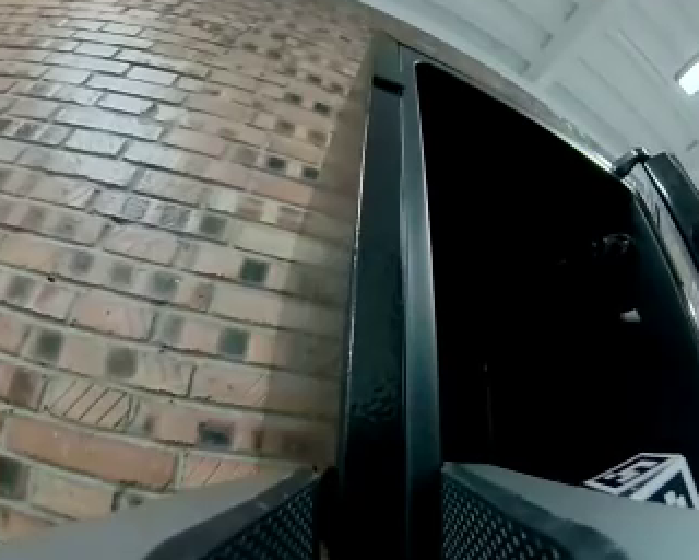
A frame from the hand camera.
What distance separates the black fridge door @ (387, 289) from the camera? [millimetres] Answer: 124 millimetres
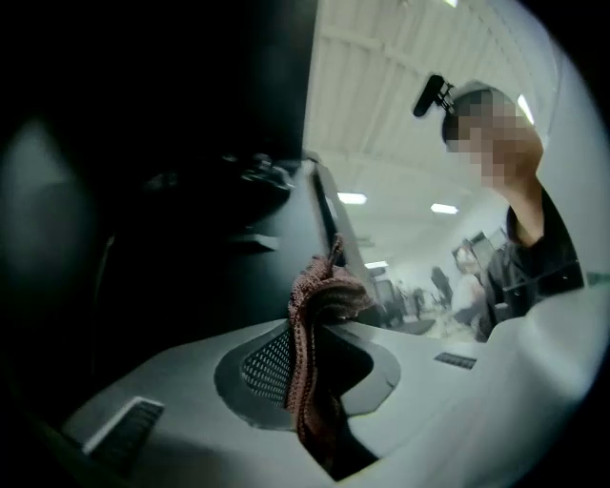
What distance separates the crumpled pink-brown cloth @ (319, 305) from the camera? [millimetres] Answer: 102 millimetres
